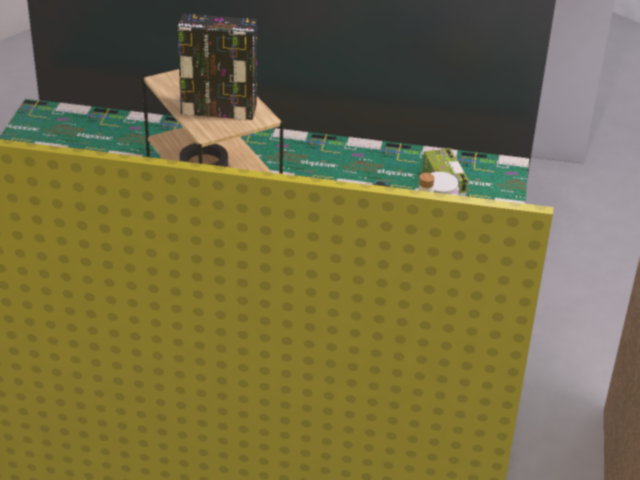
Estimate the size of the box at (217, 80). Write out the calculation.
True size: about 21.2 cm
Endpoints: (217, 16), (217, 116)
Size in the image = 116 - 16 = 100 px
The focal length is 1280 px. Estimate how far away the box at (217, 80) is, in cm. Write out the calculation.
Depth = focal length * true size / size in the image = 1280 * 21.2 / 100 = 271.4 cm
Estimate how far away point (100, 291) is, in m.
2.410
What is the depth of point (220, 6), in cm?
318.4
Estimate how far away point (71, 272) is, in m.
2.393
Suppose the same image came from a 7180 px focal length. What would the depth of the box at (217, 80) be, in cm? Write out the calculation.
Depth = focal length * true size / size in the image = 7180 * 21.2 / 100 = 1522.2 cm
